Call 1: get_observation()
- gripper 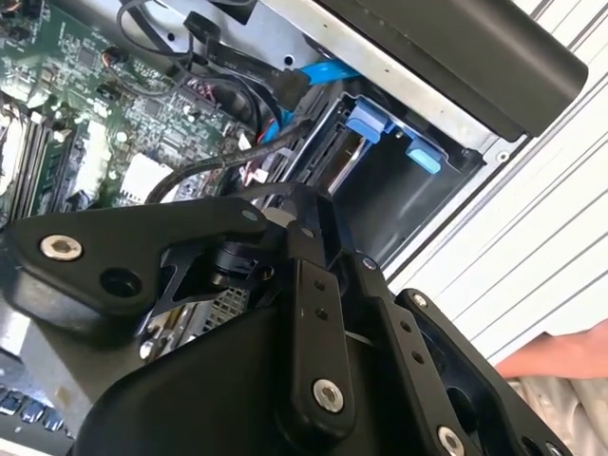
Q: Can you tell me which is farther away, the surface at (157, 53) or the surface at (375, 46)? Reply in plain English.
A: That would be the surface at (157, 53).
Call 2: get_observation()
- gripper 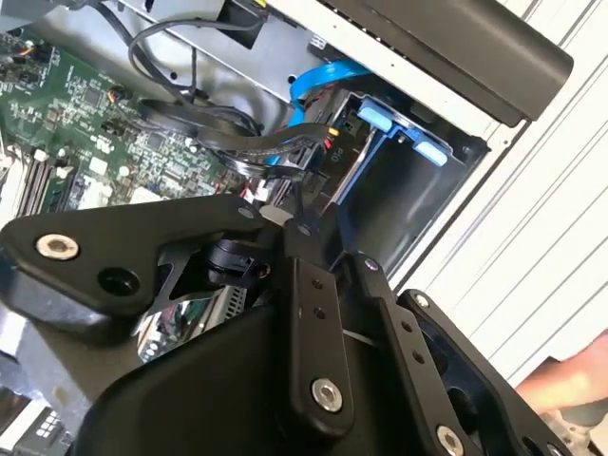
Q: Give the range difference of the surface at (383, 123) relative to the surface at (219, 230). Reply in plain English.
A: The surface at (383, 123) is 2.6 inches farther back.
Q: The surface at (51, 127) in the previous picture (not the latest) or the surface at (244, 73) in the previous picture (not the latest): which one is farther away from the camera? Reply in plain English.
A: Farther: the surface at (51, 127) in the previous picture (not the latest)
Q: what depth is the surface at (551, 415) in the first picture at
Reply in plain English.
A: The depth is 22.6 inches.
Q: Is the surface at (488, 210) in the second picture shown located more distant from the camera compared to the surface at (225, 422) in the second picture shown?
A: yes
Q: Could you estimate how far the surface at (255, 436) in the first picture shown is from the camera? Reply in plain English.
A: Approximately 2.5 inches.
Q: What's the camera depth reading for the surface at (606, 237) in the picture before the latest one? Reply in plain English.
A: The depth is 13.8 inches.
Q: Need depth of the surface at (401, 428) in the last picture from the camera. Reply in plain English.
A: Approximately 2.9 inches.
